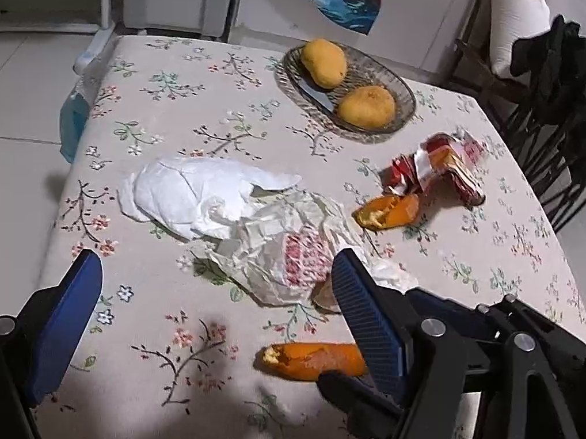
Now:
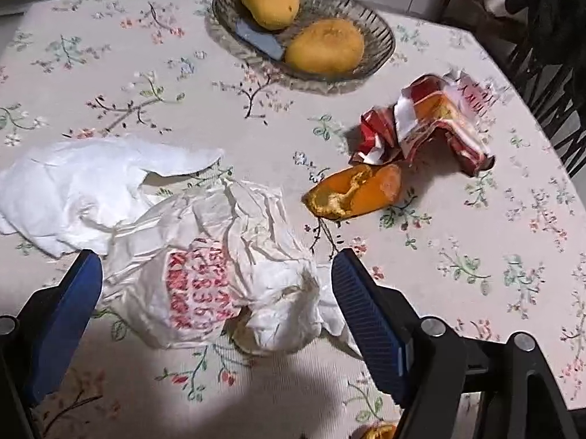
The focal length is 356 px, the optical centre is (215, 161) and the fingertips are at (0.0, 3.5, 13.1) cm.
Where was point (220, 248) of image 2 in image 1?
[318, 233]
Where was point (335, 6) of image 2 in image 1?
[371, 71]
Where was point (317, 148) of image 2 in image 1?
[360, 181]
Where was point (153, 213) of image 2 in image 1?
[266, 212]
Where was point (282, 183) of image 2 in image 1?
[342, 201]
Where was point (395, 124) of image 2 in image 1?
[415, 168]
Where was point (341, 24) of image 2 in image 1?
[379, 90]
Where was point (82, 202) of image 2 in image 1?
[213, 201]
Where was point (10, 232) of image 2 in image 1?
[145, 220]
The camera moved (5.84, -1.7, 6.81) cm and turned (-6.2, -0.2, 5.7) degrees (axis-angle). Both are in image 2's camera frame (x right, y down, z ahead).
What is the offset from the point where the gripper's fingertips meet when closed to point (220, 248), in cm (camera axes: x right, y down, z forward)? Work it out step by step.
Match in image 1: (318, 233)
Lens distortion: too large to triangulate
Depth by eye ~ 11.9 cm
Right of the camera = (x - centre x) * depth / focal length = (220 - 215) * 11.9 / 356 = 0.2 cm
Down from the camera = (y - centre y) * depth / focal length = (248 - 161) * 11.9 / 356 = 2.9 cm
Offset = (right, down, depth) - fingertips = (0.2, 2.9, 11.9) - (0.0, 3.5, 13.1) = (0.2, -0.6, -1.2) cm
Between the fingers? yes
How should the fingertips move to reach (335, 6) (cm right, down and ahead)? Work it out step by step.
Match in image 1: (371, 71)
Lens distortion: too large to triangulate
Depth by eye ~ 29.5 cm
Right of the camera ~ 11.2 cm
Down from the camera ~ -14.5 cm
Offset = (right, down, depth) - fingertips = (11.2, -14.5, 29.5) - (0.0, 3.5, 13.1) = (11.2, -18.0, 16.4) cm
Between the fingers? no
